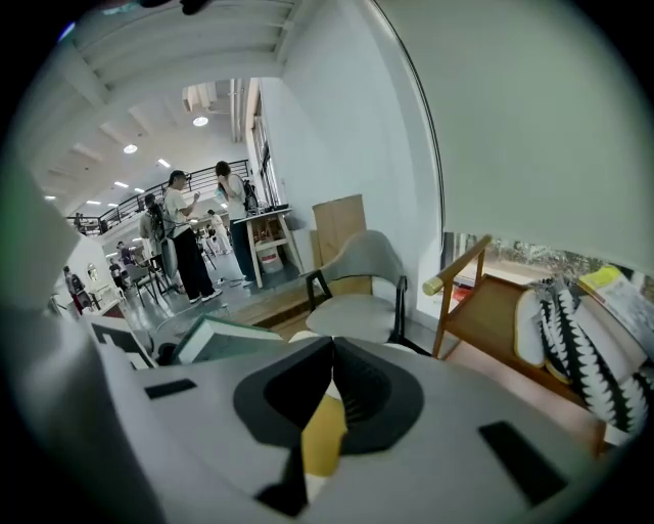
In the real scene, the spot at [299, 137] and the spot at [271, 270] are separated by 162 cm, point to point.
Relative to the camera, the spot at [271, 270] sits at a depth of 204 cm.
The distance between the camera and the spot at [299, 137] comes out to 121 cm.
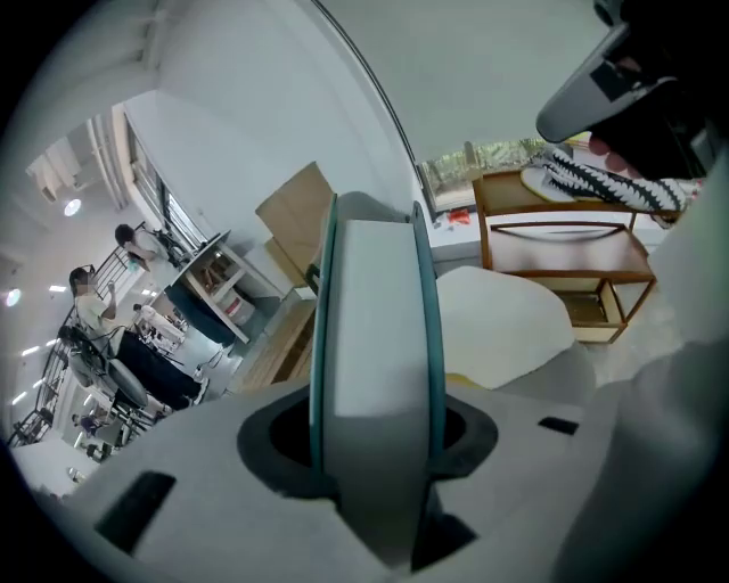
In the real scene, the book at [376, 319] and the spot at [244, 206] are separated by 150 cm, point to point.
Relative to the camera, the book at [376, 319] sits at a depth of 8 cm.
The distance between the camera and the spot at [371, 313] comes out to 8 cm.
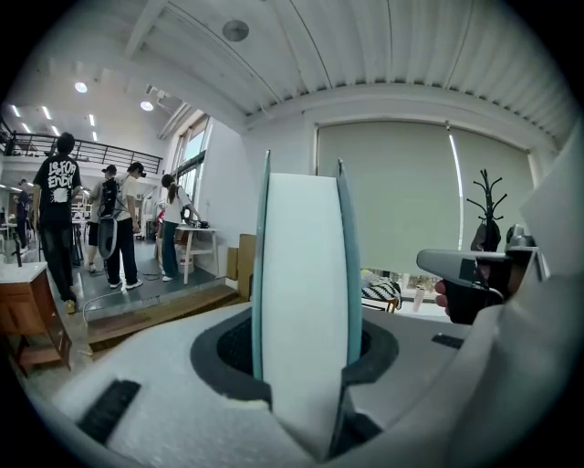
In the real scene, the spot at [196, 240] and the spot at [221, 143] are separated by 195 cm, point to point.
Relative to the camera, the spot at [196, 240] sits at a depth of 223 cm.
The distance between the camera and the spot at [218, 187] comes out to 222 cm.
